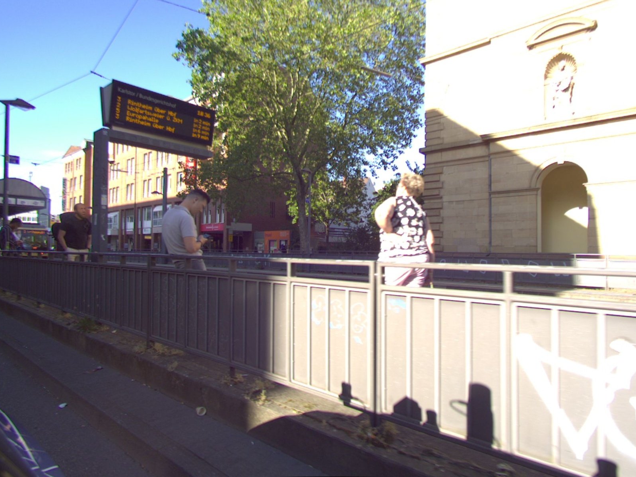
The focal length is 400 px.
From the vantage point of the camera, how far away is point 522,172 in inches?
657

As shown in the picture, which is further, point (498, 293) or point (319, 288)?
point (319, 288)

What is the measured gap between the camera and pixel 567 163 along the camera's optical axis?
1629 cm

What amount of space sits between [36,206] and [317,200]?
2966 cm

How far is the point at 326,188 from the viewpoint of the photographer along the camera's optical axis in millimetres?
34657

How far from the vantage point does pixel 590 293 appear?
8.89m

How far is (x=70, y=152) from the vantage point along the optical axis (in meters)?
74.5

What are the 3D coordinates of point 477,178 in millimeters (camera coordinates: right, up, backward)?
(7514, 2739, -18303)

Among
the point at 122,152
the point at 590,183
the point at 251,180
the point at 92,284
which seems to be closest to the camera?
the point at 92,284

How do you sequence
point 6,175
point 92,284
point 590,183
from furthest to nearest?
1. point 590,183
2. point 6,175
3. point 92,284

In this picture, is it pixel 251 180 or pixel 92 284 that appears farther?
pixel 251 180

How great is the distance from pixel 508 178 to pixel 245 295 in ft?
40.8

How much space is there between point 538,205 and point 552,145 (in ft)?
8.03

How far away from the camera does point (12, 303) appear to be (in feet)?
25.6

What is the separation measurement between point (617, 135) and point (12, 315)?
18.9 m

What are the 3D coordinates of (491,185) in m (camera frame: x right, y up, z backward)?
(7.83, 2.34, -17.58)

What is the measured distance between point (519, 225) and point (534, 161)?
2674mm

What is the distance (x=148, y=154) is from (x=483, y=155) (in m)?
42.9

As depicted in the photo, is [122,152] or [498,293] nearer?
[498,293]

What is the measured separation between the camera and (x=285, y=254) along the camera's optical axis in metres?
2.73

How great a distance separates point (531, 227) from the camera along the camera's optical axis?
16.4m

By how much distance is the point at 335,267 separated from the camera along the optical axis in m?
16.6

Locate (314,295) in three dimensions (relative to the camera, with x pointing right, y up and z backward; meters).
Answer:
(-0.08, -1.63, -11.64)
